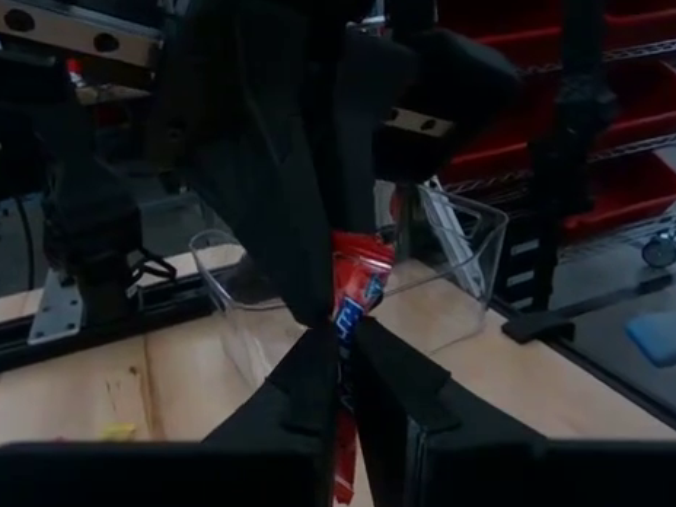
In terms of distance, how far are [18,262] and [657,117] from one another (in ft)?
10.369

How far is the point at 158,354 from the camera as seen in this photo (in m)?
0.445

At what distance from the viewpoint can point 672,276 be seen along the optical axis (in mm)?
2150

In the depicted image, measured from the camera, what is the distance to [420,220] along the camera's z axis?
547mm

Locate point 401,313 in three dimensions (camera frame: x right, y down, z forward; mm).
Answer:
(62, 61, 484)

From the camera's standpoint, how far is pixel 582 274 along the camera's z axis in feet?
7.243

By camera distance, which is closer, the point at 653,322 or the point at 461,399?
the point at 461,399

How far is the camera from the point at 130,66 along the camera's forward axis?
0.130 metres

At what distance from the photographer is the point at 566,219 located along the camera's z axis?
68.2 cm

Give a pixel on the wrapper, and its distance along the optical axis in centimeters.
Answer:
[351,305], 10.5 centimeters

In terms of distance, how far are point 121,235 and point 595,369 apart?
431mm

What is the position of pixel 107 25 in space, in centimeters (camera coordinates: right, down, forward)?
(-6.0, -5.9, 11.7)

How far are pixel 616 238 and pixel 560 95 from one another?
5.731 feet

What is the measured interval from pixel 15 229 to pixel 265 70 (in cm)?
371.8

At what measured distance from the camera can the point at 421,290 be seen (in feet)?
1.711

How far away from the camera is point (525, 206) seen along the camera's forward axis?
67.7 cm

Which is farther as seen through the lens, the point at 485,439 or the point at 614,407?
the point at 614,407
